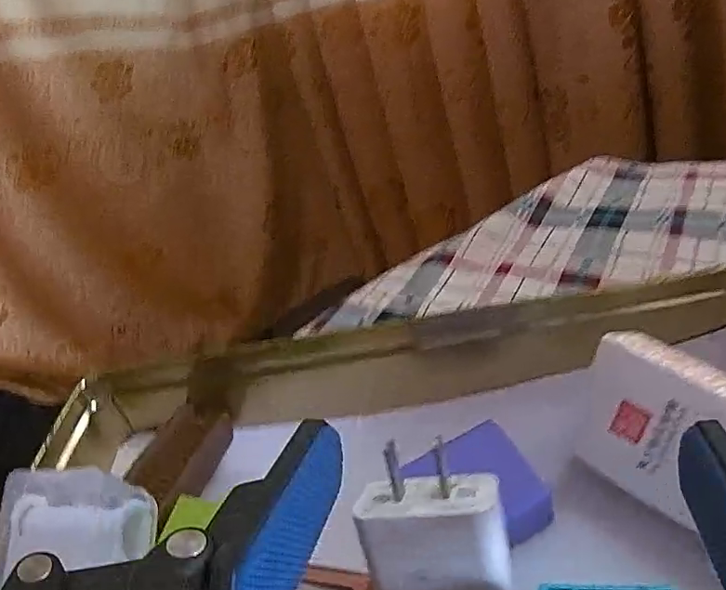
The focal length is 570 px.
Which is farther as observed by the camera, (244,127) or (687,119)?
(244,127)

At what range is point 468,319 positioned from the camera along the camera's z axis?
0.663 feet

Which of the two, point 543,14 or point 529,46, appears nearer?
point 543,14

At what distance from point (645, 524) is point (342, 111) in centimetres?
96.2

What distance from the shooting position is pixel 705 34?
0.43 m

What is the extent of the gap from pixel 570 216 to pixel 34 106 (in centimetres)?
85.7

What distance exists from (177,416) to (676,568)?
0.20 m

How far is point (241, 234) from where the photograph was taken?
1139 mm

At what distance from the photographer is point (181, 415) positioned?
0.23 meters

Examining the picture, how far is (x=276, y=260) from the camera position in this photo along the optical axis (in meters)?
1.22

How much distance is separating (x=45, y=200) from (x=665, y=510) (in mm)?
956

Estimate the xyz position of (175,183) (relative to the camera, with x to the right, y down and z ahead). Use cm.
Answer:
(-35.8, -20.0, 101.7)

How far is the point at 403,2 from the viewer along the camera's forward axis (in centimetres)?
73.3

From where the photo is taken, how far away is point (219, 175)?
1083 mm

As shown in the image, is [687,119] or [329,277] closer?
[687,119]

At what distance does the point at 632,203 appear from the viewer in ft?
0.97

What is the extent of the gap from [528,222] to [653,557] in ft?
0.69

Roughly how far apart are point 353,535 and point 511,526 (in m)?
0.06

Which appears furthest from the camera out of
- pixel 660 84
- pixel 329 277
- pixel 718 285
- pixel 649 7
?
pixel 329 277

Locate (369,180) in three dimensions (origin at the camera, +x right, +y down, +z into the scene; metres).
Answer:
(0.009, -0.216, 1.077)

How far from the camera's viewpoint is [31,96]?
2.536 feet

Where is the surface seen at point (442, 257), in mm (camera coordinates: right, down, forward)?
(43, -20, 310)

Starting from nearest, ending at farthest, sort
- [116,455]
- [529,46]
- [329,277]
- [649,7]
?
[116,455] < [649,7] < [529,46] < [329,277]
